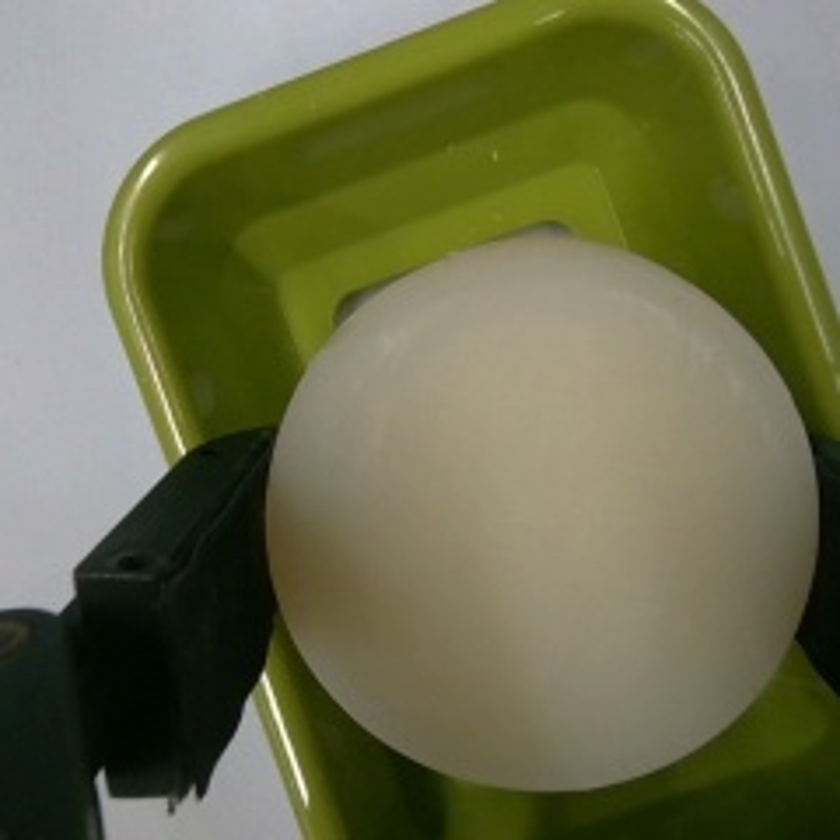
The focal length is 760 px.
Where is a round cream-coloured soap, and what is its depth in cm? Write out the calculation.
Location: (544, 474)
Endpoints: (274, 454), (810, 574)
Size in pixels = √((810 - 274)² + (574 - 454)²) = 549 px
Physical size ≈ 5.5 cm
Depth = focal length × physical size / size in pixels = 760 × 5.5 / 549 = 7.6 cm
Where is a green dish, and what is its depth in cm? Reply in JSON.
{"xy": [561, 113], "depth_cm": 11.9}
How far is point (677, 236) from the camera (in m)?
0.118
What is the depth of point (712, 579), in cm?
7.0
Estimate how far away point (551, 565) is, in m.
0.070
